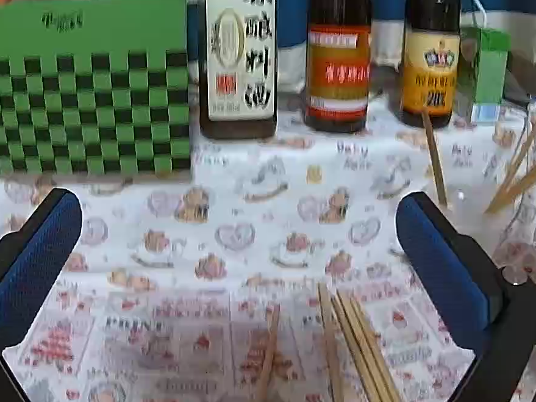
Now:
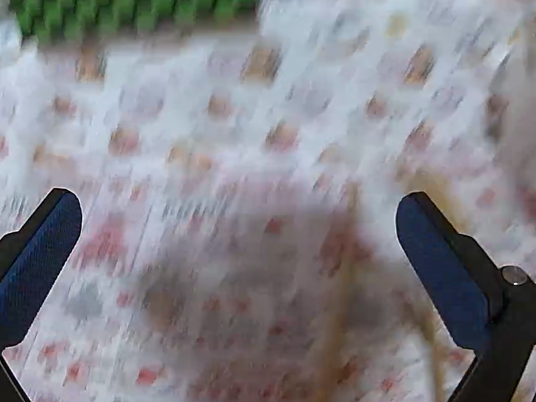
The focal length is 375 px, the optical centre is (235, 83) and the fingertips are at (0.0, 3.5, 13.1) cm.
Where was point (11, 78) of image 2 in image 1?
out of view
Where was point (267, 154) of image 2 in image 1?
[198, 280]
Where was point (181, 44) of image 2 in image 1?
[124, 186]
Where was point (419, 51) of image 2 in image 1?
[336, 193]
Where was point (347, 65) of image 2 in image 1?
[270, 207]
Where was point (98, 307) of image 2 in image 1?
[49, 399]
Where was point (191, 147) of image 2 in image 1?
[130, 272]
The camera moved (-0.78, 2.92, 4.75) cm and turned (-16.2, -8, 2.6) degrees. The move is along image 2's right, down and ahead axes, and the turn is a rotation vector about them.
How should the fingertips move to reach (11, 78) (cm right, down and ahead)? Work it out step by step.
In image 1: out of view, so can't triangulate
Depth ≈ 27.6 cm
Right of the camera ≈ -18.9 cm
Down from the camera ≈ -0.4 cm
From the fingertips = (right, down, depth) - fingertips = (-18.9, -0.4, 27.6) - (0.0, 3.5, 13.1) = (-18.9, -3.9, 14.5) cm
Would the fingertips close on that exact spot? no
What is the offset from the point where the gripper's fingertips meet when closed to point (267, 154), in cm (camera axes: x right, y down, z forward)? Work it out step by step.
In image 1: (198, 280)
Lens distortion: too large to triangulate
Depth ≈ 32.0 cm
Right of the camera = (x - centre x) · depth / focal length = (267 - 235) · 32.0 / 375 = 2.7 cm
Down from the camera = (y - centre y) · depth / focal length = (154 - 83) · 32.0 / 375 = 6.1 cm
From the fingertips = (right, down, depth) - fingertips = (2.7, 6.1, 32.0) - (0.0, 3.5, 13.1) = (2.7, 2.6, 18.9) cm
Would the fingertips close on that exact spot? no
